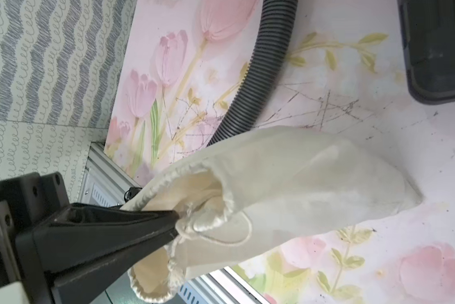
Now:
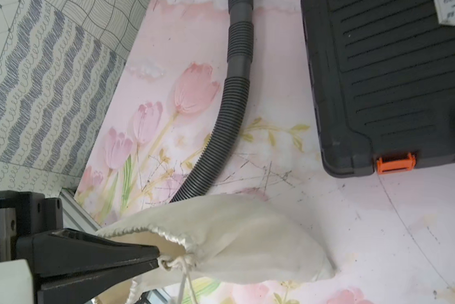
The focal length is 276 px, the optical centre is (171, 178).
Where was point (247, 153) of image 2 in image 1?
[297, 83]
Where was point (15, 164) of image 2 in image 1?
[39, 123]
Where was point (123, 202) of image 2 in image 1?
[154, 153]
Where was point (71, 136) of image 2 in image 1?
[91, 85]
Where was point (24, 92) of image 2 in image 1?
[32, 42]
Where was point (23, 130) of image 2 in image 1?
[40, 85]
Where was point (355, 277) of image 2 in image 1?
[445, 231]
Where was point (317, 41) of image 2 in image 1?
out of view
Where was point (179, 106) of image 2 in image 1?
[207, 32]
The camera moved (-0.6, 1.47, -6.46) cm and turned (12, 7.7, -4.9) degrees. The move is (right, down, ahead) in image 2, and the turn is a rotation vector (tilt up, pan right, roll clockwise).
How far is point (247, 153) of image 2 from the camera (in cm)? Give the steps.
Same point in image 1: (297, 83)
Lens distortion: small, but non-square pixels can throw off triangulation
Estimated depth ≈ 49.8 cm
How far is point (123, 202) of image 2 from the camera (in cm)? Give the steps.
Same point in image 1: (154, 153)
Lens distortion: small
Corrected for the turn = (154, 153) rotated by (-12, -7.7, 4.9) degrees = (116, 208)
Shift in x = 116 - 123 = -7 px, too small to triangulate
Estimated depth ≈ 66.3 cm
